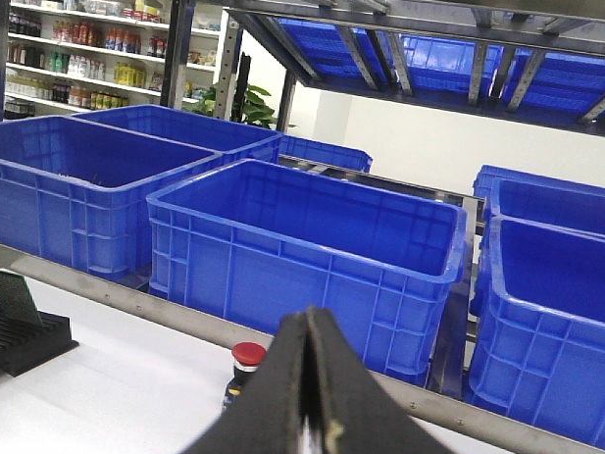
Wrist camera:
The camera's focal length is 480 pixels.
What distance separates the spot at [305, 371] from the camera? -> Its depth is about 9.2 cm.
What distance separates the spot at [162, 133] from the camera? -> Its depth is about 134.1 cm.
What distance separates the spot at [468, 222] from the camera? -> Its depth is about 122.5 cm.
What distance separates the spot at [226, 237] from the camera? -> Its depth is about 63.8 cm.
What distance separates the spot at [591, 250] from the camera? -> Its depth is about 77.6 cm.
